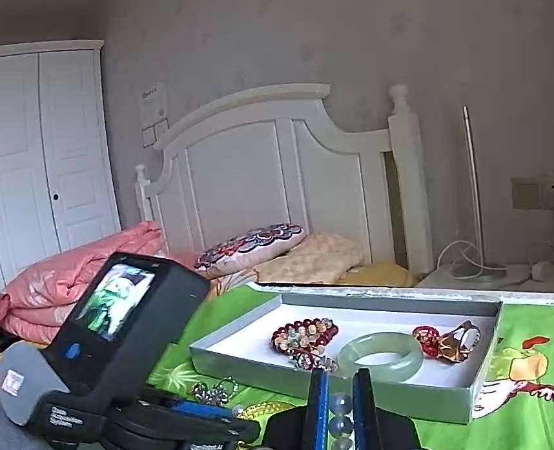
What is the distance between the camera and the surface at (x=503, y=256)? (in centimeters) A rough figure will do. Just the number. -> 102
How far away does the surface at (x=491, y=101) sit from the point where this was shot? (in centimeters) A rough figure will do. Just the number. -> 98
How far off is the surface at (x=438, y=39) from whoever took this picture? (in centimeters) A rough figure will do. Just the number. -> 104
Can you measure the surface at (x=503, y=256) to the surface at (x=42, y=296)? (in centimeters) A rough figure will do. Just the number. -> 145
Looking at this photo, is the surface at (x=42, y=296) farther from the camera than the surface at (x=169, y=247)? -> no
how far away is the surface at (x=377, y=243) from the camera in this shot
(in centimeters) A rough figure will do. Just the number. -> 126
